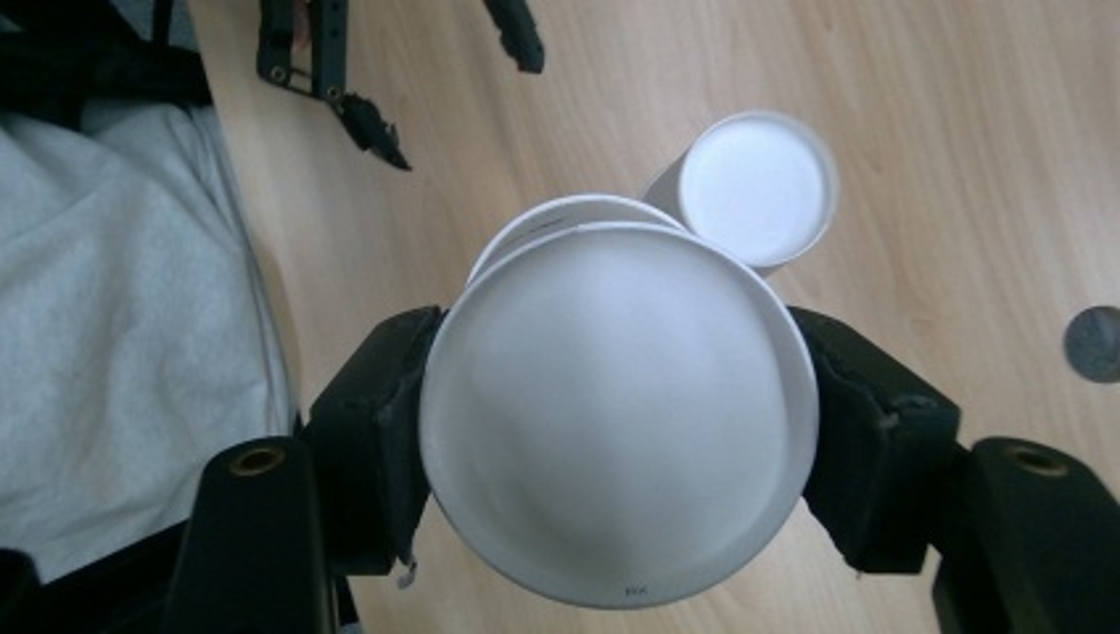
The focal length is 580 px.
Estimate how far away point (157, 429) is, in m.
0.345
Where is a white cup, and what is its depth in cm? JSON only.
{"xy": [748, 188], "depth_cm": 20.5}
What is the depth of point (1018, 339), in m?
0.368
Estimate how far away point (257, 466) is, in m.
0.065
